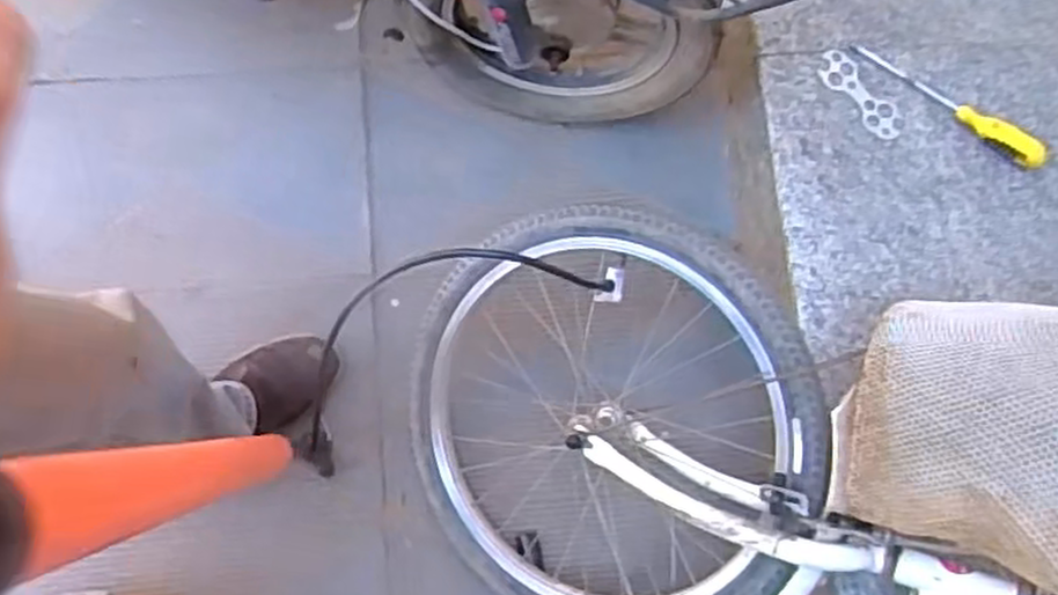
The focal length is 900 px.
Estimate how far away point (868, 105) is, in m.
1.006
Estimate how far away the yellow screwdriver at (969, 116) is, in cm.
99.0
